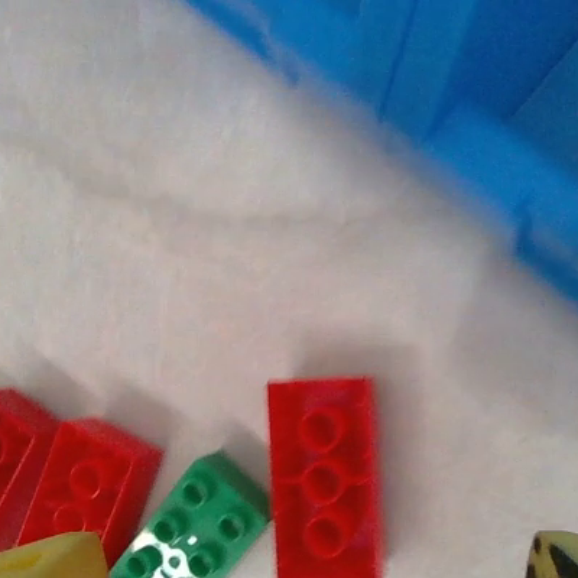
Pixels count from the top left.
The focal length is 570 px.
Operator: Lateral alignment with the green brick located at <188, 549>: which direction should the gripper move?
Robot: left
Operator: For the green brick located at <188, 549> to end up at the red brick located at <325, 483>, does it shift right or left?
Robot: right
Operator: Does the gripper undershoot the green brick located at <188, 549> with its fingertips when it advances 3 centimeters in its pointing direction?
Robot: yes
